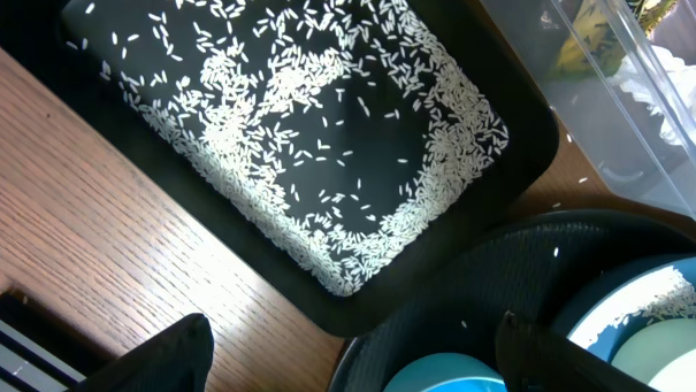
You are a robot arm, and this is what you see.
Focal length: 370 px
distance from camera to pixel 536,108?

Maybe 22.8 cm.

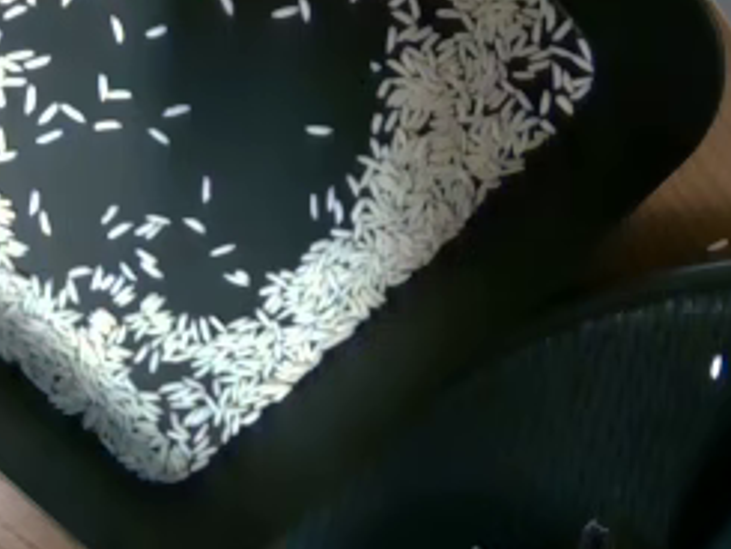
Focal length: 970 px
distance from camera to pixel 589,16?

Maybe 25.8 cm.

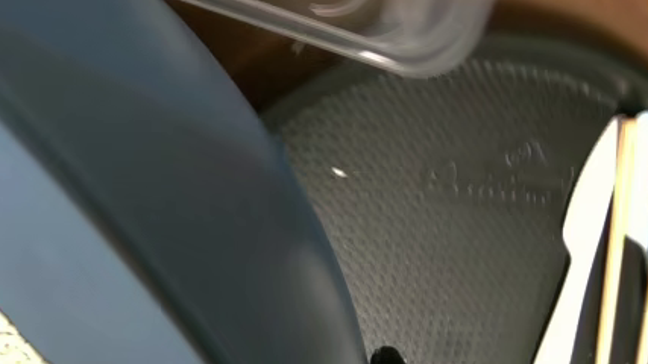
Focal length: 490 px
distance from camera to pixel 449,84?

Maybe 23.8 cm.

